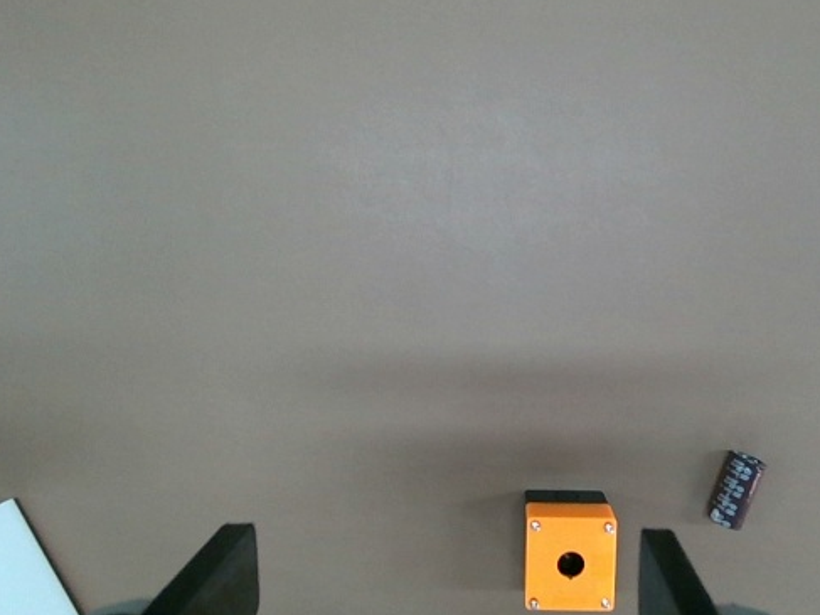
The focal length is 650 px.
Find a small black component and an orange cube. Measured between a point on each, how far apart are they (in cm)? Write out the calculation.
Small black component: at (734, 487), depth ≈ 56.0 cm
Orange cube: at (571, 556), depth ≈ 53.9 cm
Offset across the image ≈ 15.2 cm
Depth offset = 56.0 − 53.9 = 2.1 cm
Straight-line distance = √(offset across the image² + depth offset²) = √(15.2² + 2.1²) = 15.3 cm
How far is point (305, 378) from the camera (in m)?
0.57
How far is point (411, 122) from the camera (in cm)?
55.3
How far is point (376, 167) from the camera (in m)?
0.56
